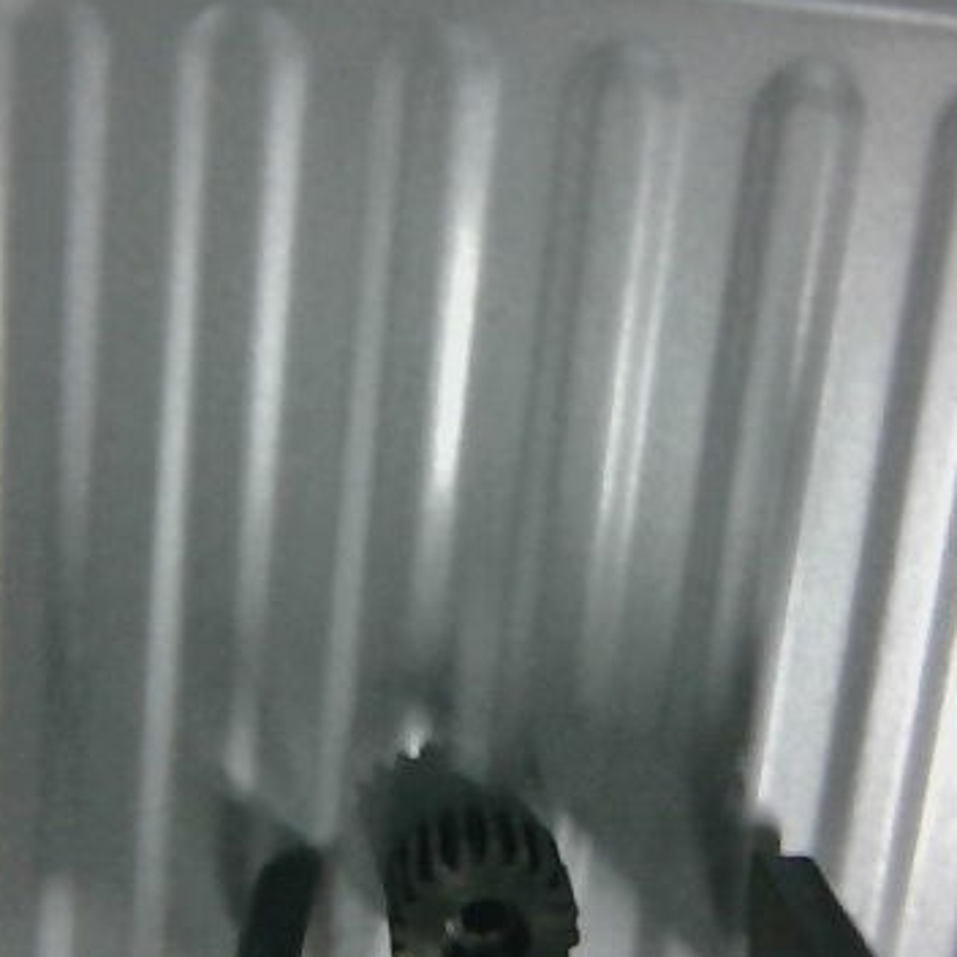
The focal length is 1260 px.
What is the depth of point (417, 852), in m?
0.147
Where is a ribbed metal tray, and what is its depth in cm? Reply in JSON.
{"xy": [659, 322], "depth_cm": 14.1}
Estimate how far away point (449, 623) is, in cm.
14.6
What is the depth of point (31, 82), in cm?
13.2
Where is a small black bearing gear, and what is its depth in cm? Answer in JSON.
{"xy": [477, 884], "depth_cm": 14.2}
